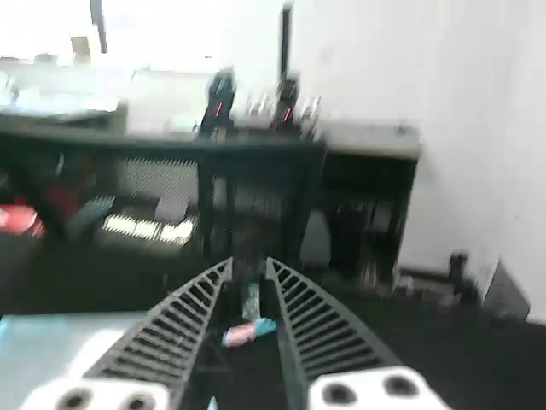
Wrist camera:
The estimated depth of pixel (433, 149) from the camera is 1.29 meters.
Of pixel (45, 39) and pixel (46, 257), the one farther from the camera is pixel (45, 39).
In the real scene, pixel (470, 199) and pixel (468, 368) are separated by 1.00 meters, point to point.
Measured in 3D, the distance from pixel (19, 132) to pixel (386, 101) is 1.14 meters.
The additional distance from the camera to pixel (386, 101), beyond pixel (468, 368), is 0.96 meters.
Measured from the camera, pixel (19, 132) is 0.53 meters away.
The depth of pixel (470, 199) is 1.26 meters.
